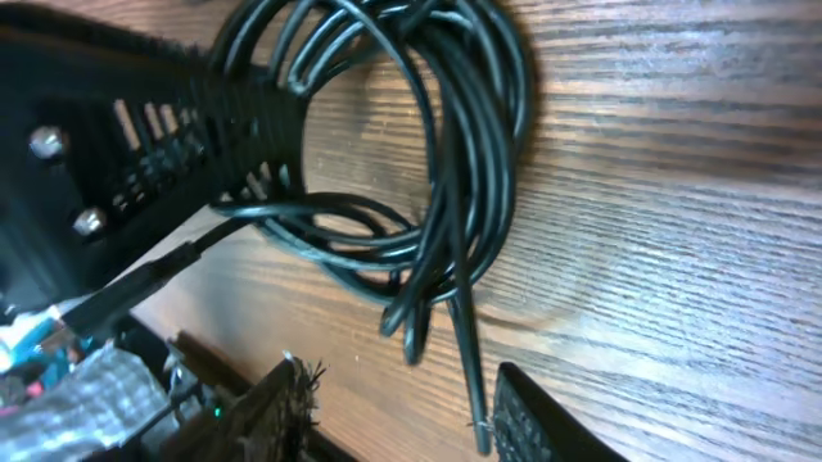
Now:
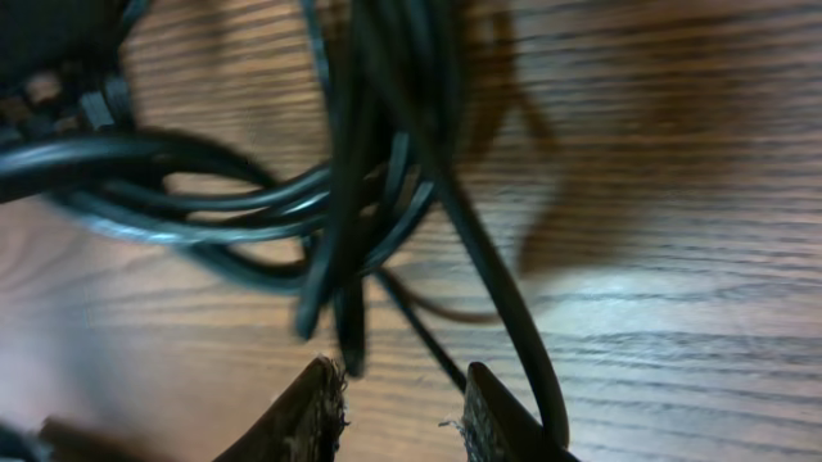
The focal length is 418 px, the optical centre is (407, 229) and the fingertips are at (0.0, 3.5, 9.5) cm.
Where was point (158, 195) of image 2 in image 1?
[312, 228]
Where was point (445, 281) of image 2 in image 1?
[497, 307]
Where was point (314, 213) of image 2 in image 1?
[403, 260]
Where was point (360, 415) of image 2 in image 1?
[419, 385]
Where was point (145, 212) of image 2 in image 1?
[304, 239]
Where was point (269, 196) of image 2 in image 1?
[378, 241]
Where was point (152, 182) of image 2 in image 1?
[308, 219]
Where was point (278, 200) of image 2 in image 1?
[383, 245]
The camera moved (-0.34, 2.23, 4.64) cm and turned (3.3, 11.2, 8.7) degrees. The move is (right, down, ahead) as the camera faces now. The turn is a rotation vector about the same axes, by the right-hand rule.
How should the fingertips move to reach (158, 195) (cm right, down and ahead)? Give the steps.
Match in image 1: (312, 228)
Lens distortion: small
Without the rotation = (312, 228) rotated by (-3.3, -11.2, -8.7) degrees = (224, 275)
Parallax in y = 275 − 195 = 80 px
Pixels from centre = 275 − 229 = 46 px
Depth = (focal length × move down − pixels from centre × move ahead) / parallax = (418 × 2.23 − 46 × 4.64) / 80 = (932.14 − 213.44) / 80 = 718.7 / 80 = 9.0 cm
Right of the camera = (x − centre x) × depth / focal length = (158 − 407) × 9.0 / 418 = -5.4 cm
Down from the camera = (y − centre y) × depth / focal length = (195 − 229) × 9.0 / 418 = -0.7 cm
Offset = (right, down, depth) − fingertips = (-5.4, -0.7, 9.0) − (0.0, 3.5, 9.5) = (-5.4, -4.2, -0.5) cm
Between the fingers? no
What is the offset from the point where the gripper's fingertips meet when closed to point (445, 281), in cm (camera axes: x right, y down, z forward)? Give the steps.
Match in image 1: (497, 307)
Lens distortion: small
Without the rotation = (497, 307) rotated by (-3.3, -11.2, -8.7) degrees = (427, 322)
Parallax in y = 322 − 281 = 41 px
Pixels from centre = 322 − 229 = 93 px
Depth = (focal length × move down − pixels from centre × move ahead) / parallax = (418 × 2.23 − 93 × 4.64) / 41 = (932.14 − 431.52) / 41 = 500.62 / 41 = 12.2 cm
Right of the camera = (x − centre x) × depth / focal length = (445 − 407) × 12.2 / 418 = 1.1 cm
Down from the camera = (y − centre y) × depth / focal length = (281 − 229) × 12.2 / 418 = 1.5 cm
Offset = (right, down, depth) − fingertips = (1.1, 1.5, 12.2) − (0.0, 3.5, 9.5) = (1.1, -2.0, 2.7) cm
Between the fingers? no
